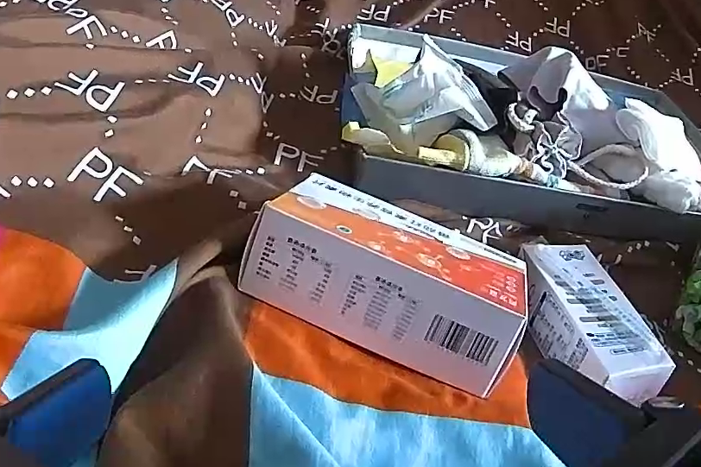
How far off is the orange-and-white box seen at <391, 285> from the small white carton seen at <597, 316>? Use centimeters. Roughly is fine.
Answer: 14cm
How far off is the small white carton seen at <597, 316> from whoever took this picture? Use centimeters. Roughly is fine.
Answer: 34cm
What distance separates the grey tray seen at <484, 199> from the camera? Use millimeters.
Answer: 419mm
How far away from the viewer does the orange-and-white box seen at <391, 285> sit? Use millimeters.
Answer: 280mm
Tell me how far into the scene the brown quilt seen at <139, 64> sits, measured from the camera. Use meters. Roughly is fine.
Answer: 0.37m
